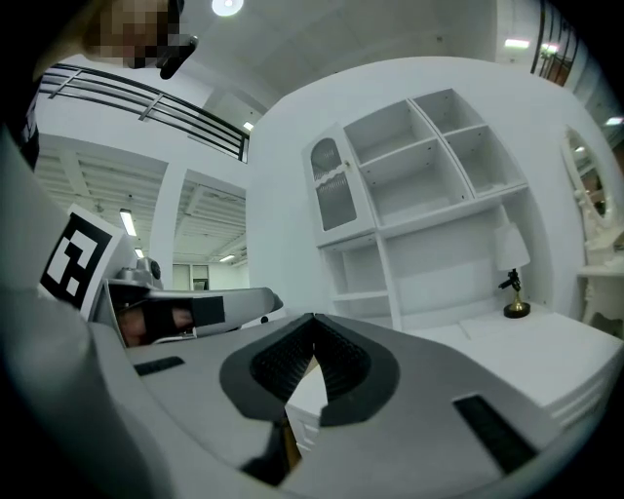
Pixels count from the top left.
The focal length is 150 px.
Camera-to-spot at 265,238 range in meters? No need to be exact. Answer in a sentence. The distance between the lens and the spot at 265,238 is 1.4 meters.
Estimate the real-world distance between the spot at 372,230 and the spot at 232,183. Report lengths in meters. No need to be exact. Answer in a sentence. The spot at 372,230 and the spot at 232,183 are 1.8 meters apart.
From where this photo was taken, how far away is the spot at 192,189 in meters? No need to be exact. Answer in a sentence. The spot at 192,189 lies at roughly 1.7 meters from the camera.
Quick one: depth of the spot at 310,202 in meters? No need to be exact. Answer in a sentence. The spot at 310,202 has a depth from the camera of 0.8 meters.
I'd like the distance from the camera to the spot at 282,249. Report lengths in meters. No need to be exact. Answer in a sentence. The distance from the camera to the spot at 282,249 is 1.2 meters.
